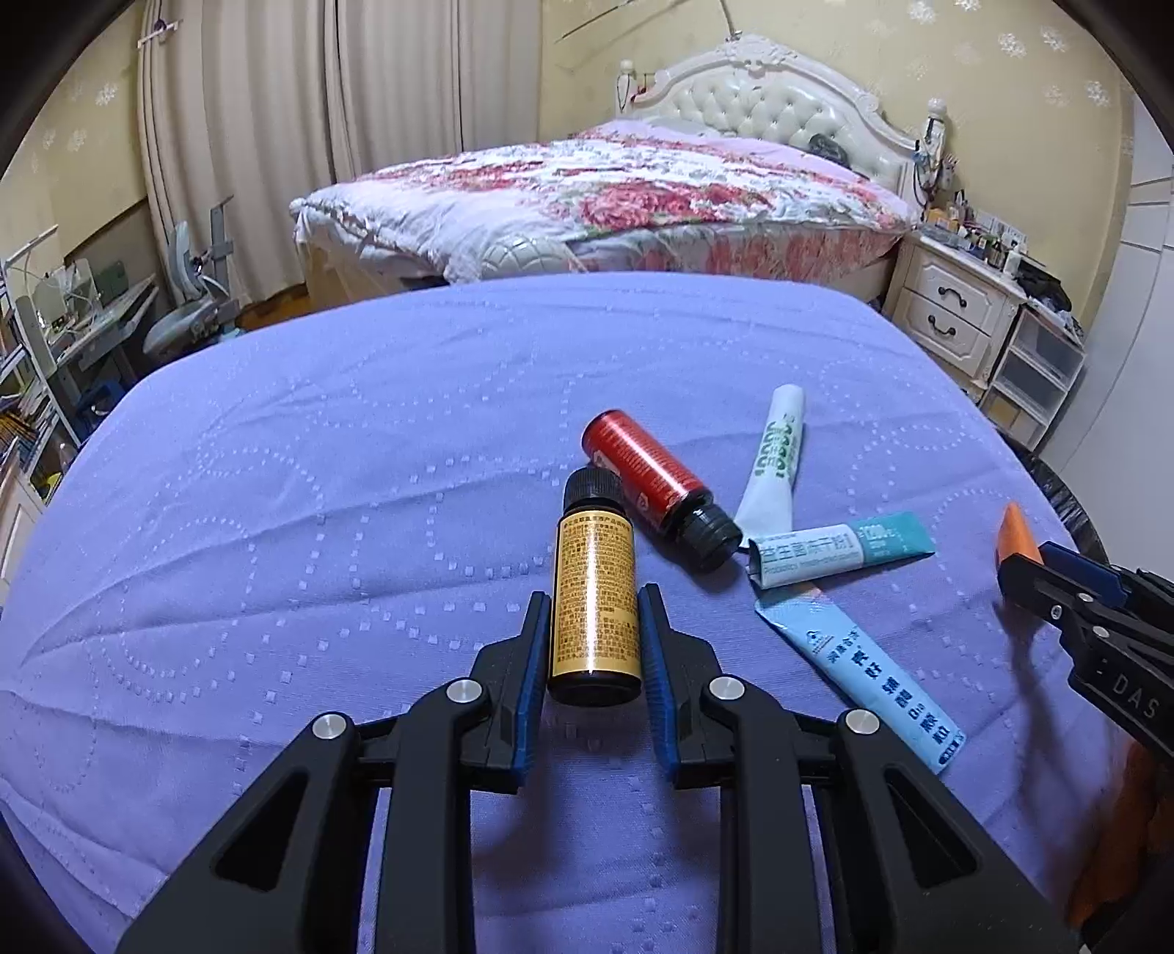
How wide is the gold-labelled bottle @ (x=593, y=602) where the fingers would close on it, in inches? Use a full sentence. Side to side, the width of the gold-labelled bottle @ (x=593, y=602) is about 0.8 in.
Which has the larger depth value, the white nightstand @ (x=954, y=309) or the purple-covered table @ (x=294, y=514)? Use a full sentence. Between the purple-covered table @ (x=294, y=514) and the white nightstand @ (x=954, y=309), the one that lies farther from the camera is the white nightstand.
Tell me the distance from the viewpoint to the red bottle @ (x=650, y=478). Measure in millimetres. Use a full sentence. Measured from the camera, the red bottle @ (x=650, y=478) is 157 mm away.
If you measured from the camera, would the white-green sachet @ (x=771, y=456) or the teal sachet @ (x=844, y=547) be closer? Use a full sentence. For the white-green sachet @ (x=771, y=456) versus the teal sachet @ (x=844, y=547), closer to the camera is the teal sachet.
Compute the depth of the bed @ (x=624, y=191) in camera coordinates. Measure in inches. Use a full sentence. In this image, the depth of the bed @ (x=624, y=191) is roughly 22.5 in.
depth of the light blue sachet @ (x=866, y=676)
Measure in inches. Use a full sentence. In this image, the depth of the light blue sachet @ (x=866, y=676) is roughly 4.4 in.
